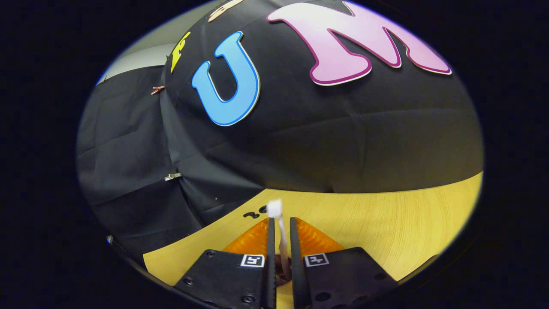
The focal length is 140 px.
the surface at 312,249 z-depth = 7.1 cm
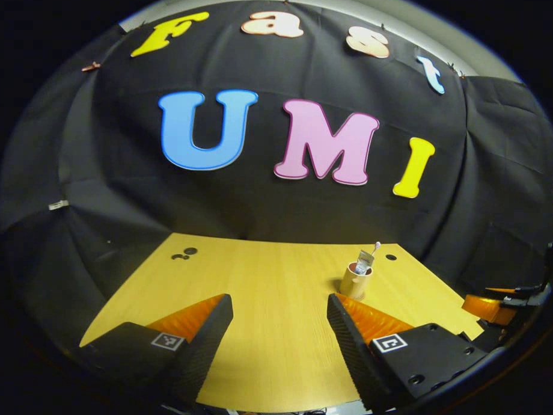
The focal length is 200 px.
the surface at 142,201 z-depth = 64.2 cm
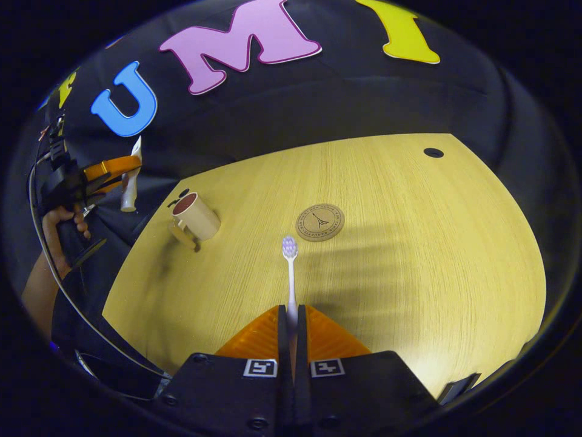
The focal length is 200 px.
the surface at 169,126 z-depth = 49.4 cm
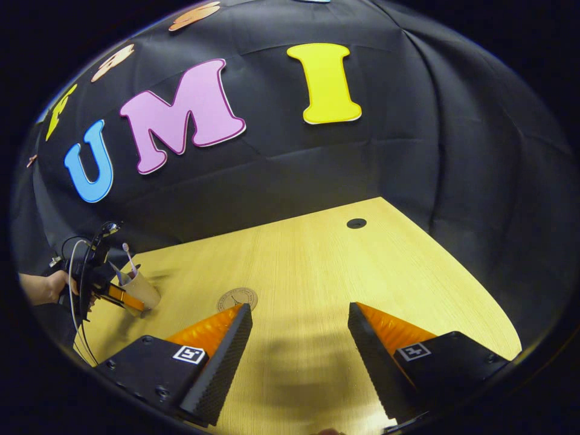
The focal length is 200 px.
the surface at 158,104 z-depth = 36.5 cm
